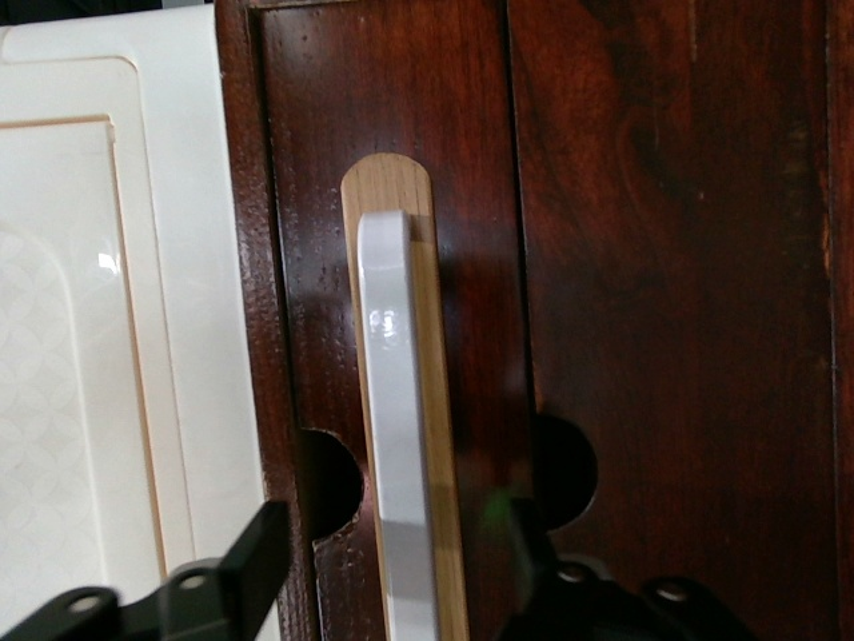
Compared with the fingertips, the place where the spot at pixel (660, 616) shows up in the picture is lower.
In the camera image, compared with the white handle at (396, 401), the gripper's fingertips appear lower.
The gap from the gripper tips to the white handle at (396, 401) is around 0.038 metres.
